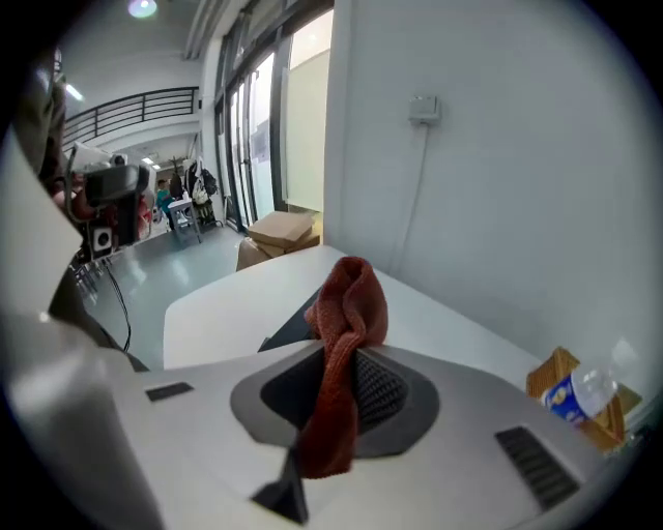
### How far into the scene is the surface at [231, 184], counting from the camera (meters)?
Around 2.068 meters

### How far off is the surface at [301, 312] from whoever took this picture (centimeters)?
Around 25.3 centimeters

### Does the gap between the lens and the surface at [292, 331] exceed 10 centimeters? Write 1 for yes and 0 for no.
1

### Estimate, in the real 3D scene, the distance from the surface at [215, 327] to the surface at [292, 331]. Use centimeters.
Around 20.3 centimeters

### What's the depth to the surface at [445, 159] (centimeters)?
Around 32.4 centimeters

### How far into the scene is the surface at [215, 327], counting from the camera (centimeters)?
Around 28.0 centimeters

